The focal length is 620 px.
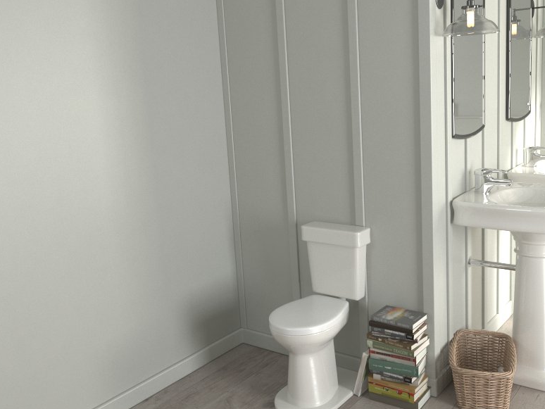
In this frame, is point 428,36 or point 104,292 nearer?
point 428,36

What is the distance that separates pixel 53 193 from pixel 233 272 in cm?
126

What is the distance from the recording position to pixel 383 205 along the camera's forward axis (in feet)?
9.51

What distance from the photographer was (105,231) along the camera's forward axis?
2797 mm

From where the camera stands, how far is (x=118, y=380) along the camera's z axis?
2927 mm

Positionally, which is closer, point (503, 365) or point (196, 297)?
point (503, 365)

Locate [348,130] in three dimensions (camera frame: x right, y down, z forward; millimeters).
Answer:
(357, -349, 2931)

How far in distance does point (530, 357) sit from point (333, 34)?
178 centimetres

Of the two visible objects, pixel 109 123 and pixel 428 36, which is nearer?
pixel 428 36

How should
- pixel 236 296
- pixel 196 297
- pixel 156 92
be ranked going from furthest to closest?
pixel 236 296, pixel 196 297, pixel 156 92

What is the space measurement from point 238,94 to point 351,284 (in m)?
1.16

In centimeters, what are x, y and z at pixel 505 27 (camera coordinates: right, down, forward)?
(126, -96, 337)

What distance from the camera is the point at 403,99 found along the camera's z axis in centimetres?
273

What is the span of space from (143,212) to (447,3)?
167 centimetres

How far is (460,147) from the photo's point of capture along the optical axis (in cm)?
298

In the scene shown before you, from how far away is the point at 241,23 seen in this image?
318 centimetres

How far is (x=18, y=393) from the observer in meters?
2.52

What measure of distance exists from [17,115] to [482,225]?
202cm

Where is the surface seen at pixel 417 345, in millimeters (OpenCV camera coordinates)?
(644, 624, 2787)

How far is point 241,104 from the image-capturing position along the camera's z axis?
329 cm

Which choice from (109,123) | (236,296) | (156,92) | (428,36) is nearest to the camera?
(428,36)

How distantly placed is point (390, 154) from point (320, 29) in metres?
0.68

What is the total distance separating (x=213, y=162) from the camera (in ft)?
10.9
